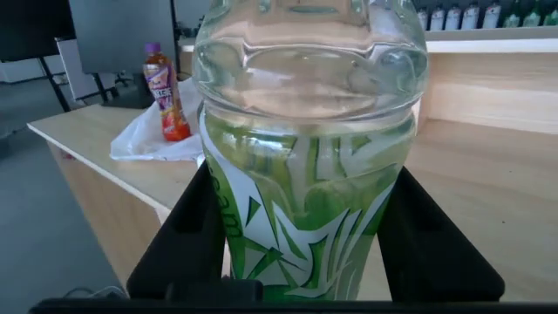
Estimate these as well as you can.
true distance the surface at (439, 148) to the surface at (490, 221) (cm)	19.0
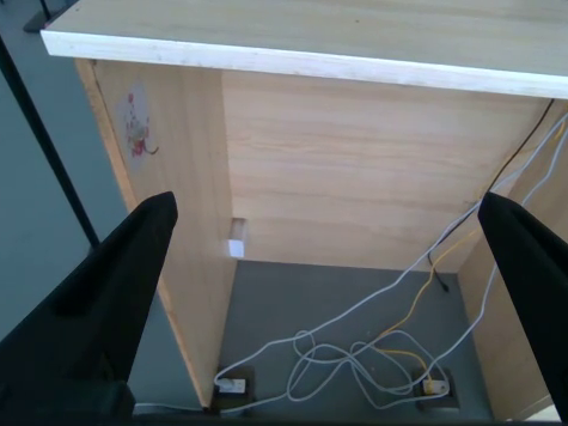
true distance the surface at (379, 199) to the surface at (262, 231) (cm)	38.1
